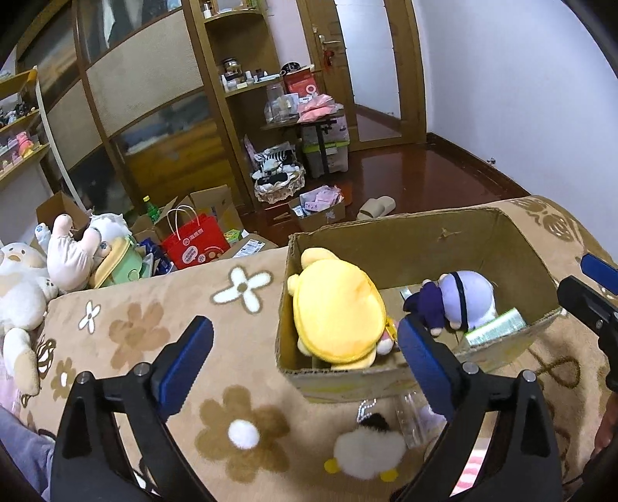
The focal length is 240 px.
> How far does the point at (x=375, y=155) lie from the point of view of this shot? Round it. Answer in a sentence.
The camera is 1.72 m from the point at (x=375, y=155).
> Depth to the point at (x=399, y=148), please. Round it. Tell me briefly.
1.78 m or so.
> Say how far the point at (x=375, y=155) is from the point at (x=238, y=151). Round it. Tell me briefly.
approx 1.11 m
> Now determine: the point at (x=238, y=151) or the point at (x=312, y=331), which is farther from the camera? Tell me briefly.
The point at (x=238, y=151), by depth.
